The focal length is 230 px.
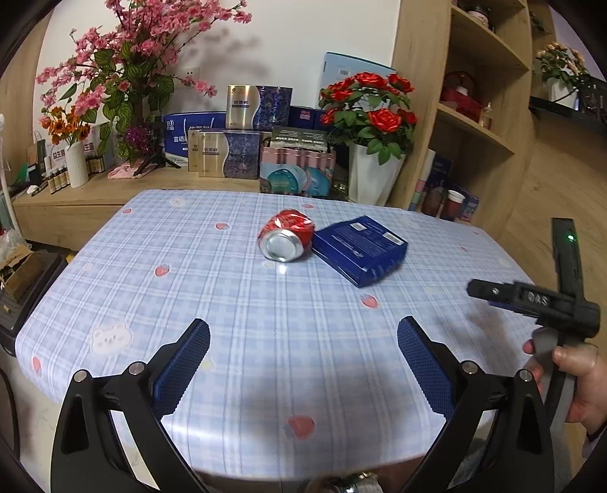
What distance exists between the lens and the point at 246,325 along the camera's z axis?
272mm

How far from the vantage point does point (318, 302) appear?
1.054 ft

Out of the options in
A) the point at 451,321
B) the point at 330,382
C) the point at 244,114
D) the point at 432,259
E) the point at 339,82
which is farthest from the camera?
the point at 244,114

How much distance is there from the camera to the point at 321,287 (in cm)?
34.6

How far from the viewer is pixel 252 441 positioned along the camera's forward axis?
0.160 meters

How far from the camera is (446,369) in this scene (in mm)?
64

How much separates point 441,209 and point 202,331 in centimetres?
88.6

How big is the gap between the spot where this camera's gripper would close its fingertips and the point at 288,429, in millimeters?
142

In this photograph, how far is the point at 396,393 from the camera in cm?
21.5

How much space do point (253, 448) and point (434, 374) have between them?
0.186 meters

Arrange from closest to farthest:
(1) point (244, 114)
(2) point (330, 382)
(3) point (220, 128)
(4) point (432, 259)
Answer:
1. (2) point (330, 382)
2. (4) point (432, 259)
3. (1) point (244, 114)
4. (3) point (220, 128)

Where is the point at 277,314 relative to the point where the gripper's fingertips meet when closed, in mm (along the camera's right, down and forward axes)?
(-31, 46, 162)

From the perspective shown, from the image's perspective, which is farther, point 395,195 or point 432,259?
point 395,195

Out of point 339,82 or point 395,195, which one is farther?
point 395,195

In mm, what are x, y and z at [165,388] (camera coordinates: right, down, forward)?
(-48, 48, 61)

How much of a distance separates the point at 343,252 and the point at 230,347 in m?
0.214

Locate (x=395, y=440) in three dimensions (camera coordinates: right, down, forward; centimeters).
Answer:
(9.8, 19.7, 17.0)

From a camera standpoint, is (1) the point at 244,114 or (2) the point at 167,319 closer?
(2) the point at 167,319

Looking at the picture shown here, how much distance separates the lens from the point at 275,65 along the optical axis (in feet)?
2.253

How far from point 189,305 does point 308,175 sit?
460mm

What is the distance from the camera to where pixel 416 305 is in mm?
340

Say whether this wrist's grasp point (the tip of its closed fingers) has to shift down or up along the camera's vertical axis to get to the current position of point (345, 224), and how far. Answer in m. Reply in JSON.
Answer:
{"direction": "up", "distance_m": 0.087}

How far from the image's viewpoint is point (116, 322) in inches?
8.81

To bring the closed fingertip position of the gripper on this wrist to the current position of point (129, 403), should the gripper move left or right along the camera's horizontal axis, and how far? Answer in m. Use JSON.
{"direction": "left", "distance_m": 0.052}

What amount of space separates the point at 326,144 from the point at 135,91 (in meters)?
0.756

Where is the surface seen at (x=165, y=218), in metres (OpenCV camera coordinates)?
(-0.294, -0.072, 0.441)

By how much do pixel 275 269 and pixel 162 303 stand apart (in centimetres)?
17.9
